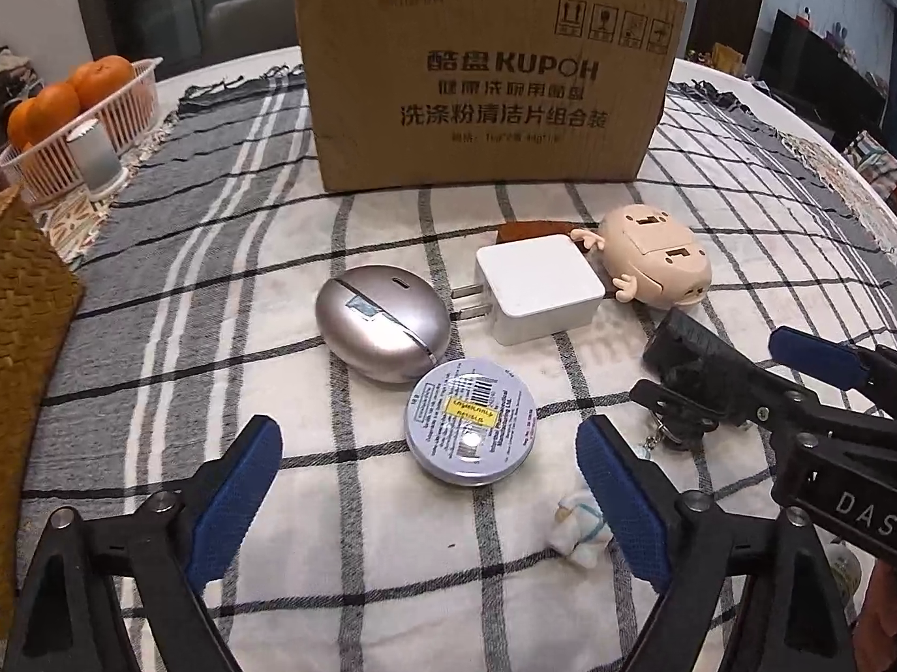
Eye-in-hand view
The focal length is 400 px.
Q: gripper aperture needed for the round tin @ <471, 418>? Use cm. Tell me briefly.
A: Measured across, the round tin @ <471, 418> comes to 4.8cm.
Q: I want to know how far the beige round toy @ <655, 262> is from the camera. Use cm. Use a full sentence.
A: The z-distance from the camera to the beige round toy @ <655, 262> is 16.8cm.
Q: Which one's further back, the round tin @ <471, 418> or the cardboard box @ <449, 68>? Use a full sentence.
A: Comparing the round tin @ <471, 418> with the cardboard box @ <449, 68>, the object at greater depth is the cardboard box.
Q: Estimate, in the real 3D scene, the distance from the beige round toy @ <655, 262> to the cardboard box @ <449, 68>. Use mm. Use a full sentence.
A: The cardboard box @ <449, 68> lies at a distance from the beige round toy @ <655, 262> of about 146mm.
